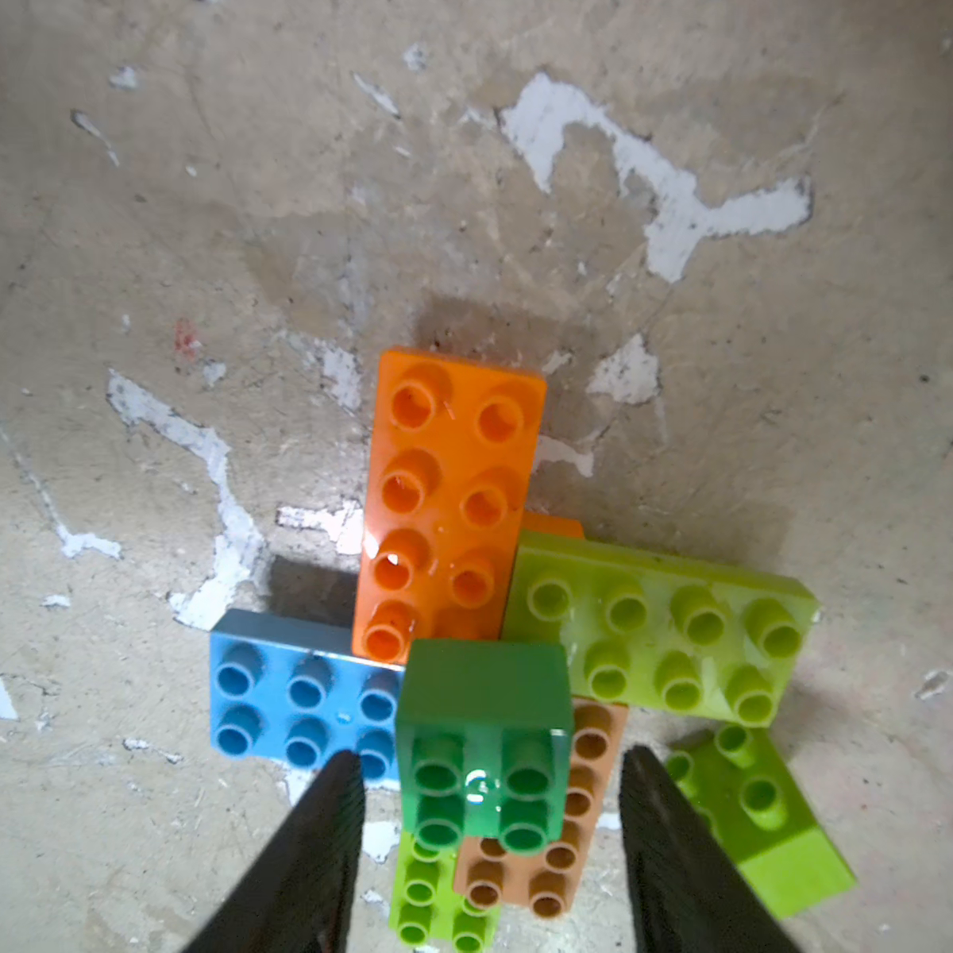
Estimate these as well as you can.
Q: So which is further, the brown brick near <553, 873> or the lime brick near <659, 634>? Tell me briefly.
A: The brown brick sits farther back.
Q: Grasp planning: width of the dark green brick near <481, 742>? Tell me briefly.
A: Close to 0.031 m.
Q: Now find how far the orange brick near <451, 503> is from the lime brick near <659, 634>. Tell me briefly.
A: Estimated: 0.051 m.
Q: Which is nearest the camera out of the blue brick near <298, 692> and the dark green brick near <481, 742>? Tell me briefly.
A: That's the dark green brick.
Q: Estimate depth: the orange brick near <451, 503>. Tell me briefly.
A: Around 0.106 m.
